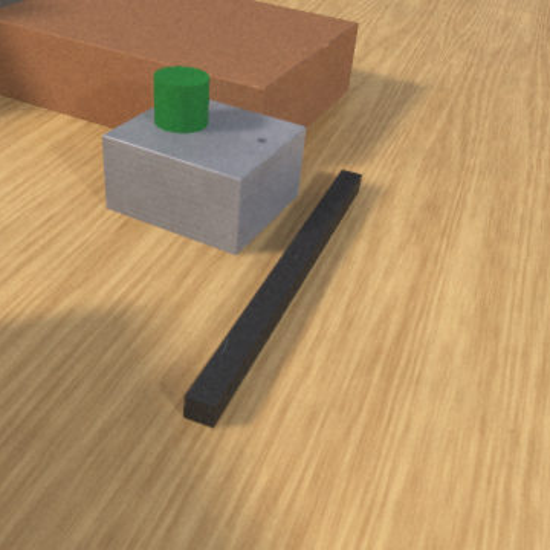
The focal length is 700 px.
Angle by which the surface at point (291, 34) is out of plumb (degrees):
90
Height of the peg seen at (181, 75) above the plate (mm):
21
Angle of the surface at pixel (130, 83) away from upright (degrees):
0
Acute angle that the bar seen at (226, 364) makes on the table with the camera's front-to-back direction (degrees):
17
